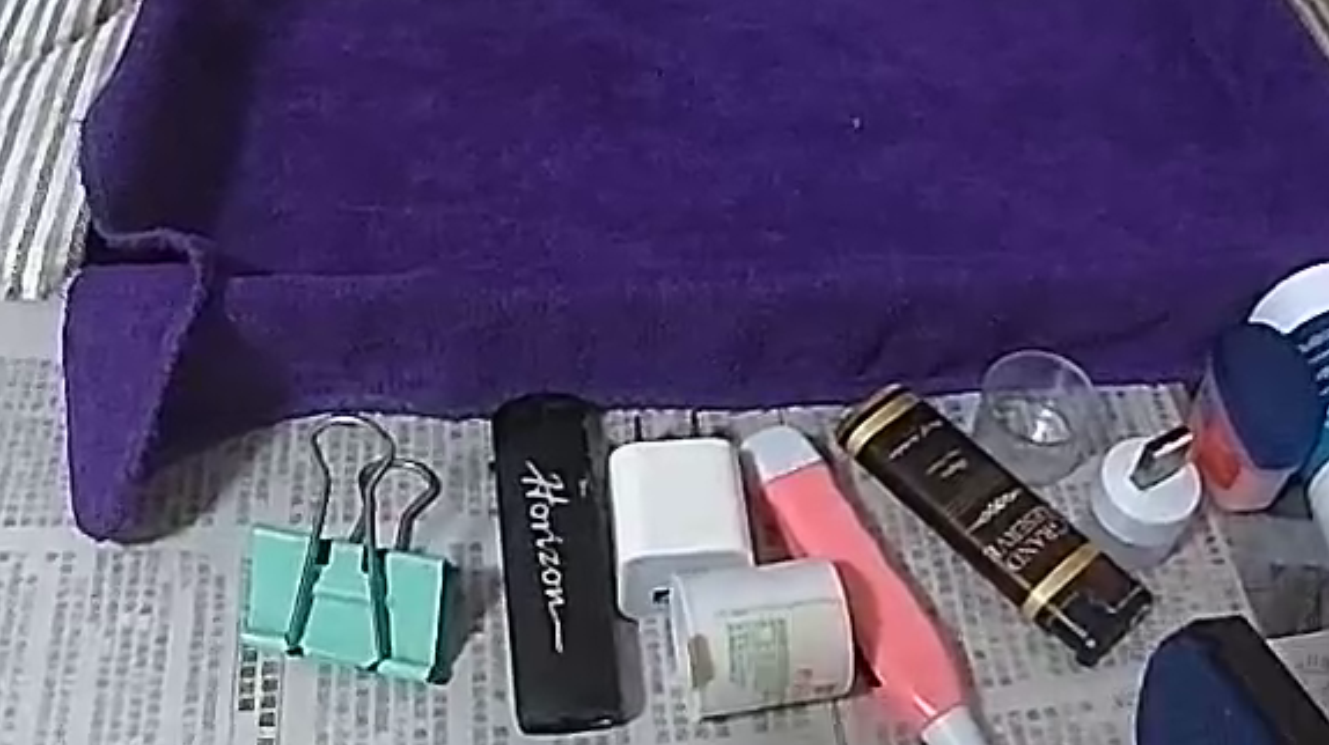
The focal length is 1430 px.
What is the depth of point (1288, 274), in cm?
30.8
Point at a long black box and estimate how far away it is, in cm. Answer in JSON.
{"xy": [566, 572], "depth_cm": 28.5}
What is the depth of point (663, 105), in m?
0.399
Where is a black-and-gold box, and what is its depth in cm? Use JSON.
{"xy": [1003, 521], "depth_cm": 29.0}
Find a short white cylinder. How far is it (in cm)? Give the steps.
Pixel: (760, 635)
Edges: (674, 651), (850, 624)
Size in the image = sqrt((850 - 674)**2 + (651 - 624)**2) = 178 px
Actual size ~ 3.4 cm
Distance from the camera = focal length * actual size / size in the image = 1430 * 3.4 / 178 = 27.3 cm
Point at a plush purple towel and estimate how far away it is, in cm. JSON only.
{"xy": [709, 96], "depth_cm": 40.1}
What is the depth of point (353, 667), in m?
0.280
